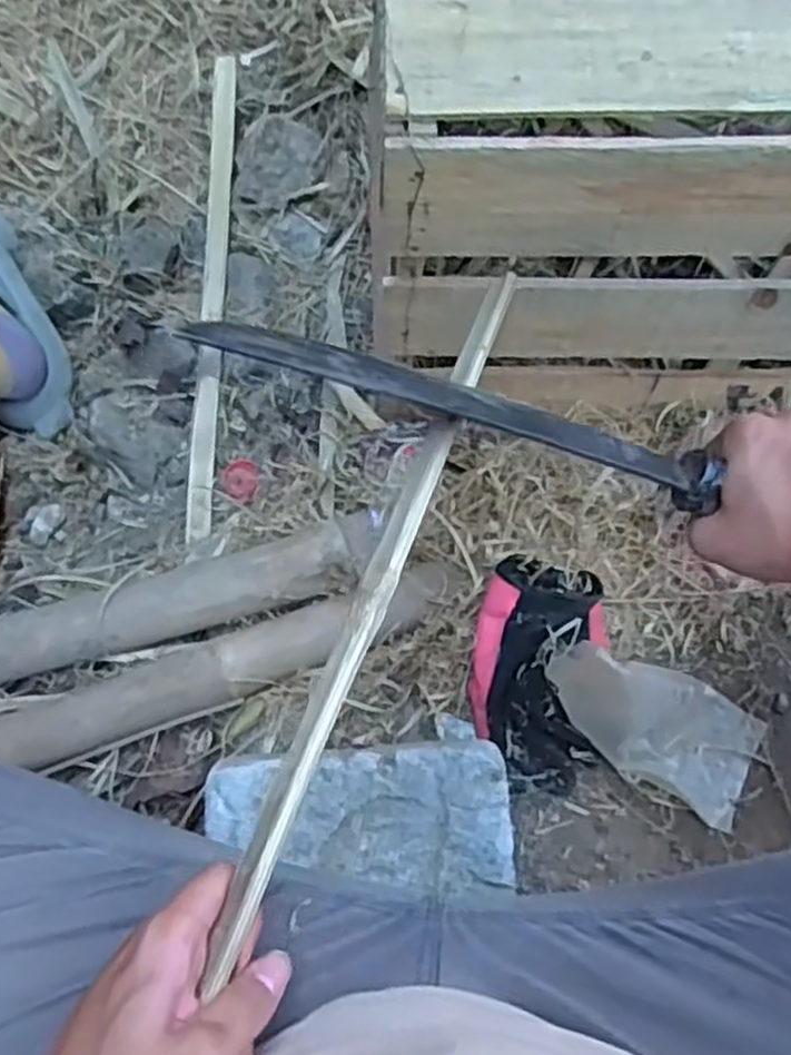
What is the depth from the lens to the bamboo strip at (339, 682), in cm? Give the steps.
Opposite edges: (510, 274), (200, 1001)
Actual span parallel to the image plane ≈ 38.9 cm
Apparent span = √((510 − 200)² + (1001 − 274)²) = 790 px
Focal length ≈ 860 px
Distance = focal length × actual span / apparent span = 860 × 38.9 / 790 = 42.3 cm
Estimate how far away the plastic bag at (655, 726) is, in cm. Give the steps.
Opposite edges: (547, 665), (746, 778)
Actual span parallel to the image plane ≈ 17.2 cm
Apparent span = √((746 − 547)² + (778 − 665)²) = 229 px
Distance = focal length × actual span / apparent span = 860 × 17.2 / 229 = 64.6 cm
